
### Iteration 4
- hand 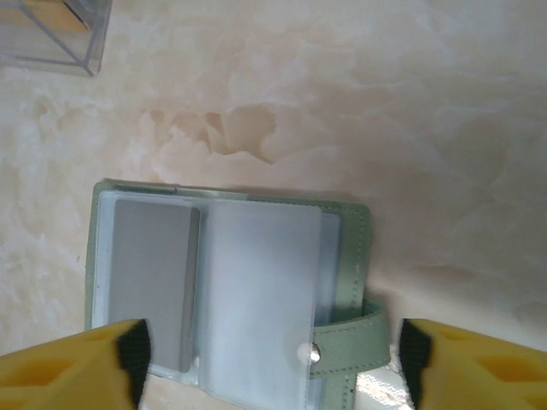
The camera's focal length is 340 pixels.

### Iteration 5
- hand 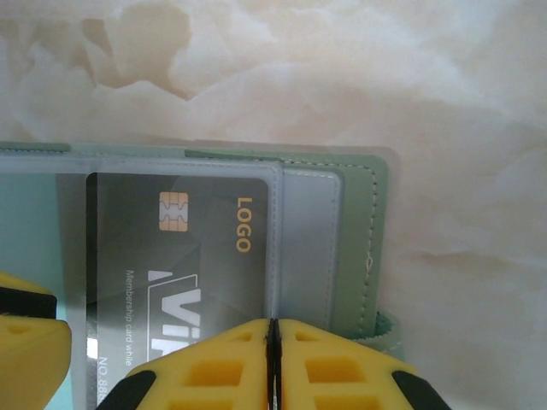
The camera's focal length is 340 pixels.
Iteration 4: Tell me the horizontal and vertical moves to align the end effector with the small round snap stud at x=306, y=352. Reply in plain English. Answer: The sideways and vertical offset from the gripper's axis to the small round snap stud at x=306, y=352 is 1.4 cm to the right and 4.9 cm down.
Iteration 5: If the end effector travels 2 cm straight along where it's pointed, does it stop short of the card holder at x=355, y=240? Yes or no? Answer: No.
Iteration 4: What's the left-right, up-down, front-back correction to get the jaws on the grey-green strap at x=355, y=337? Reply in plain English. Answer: Relative to the jaws and in their own frame, the grey-green strap at x=355, y=337 is 3.3 cm to the right, 3.6 cm down and 3.2 cm forward.
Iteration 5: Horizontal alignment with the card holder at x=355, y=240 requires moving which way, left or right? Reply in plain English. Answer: To bring the tool in line with the card holder at x=355, y=240, nudge it right.
